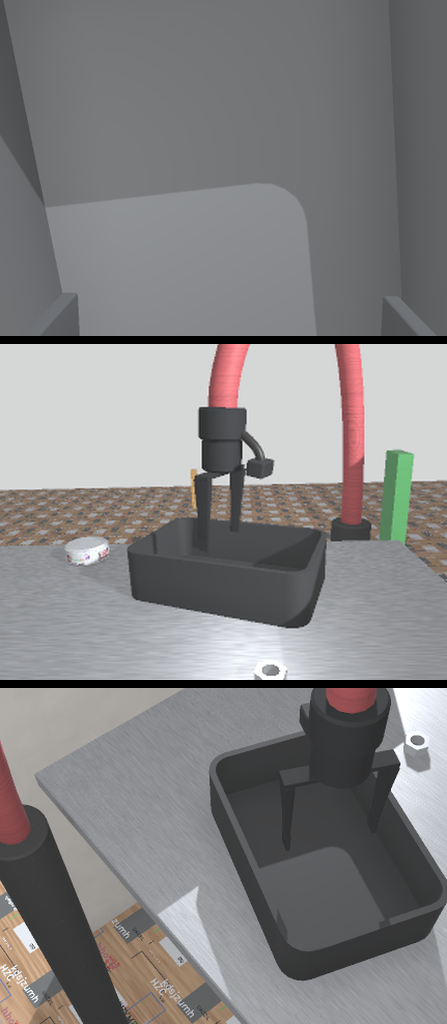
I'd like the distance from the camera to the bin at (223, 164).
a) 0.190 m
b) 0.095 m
a
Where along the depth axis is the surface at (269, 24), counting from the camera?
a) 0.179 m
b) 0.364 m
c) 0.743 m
a
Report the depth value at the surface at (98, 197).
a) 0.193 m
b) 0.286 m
a
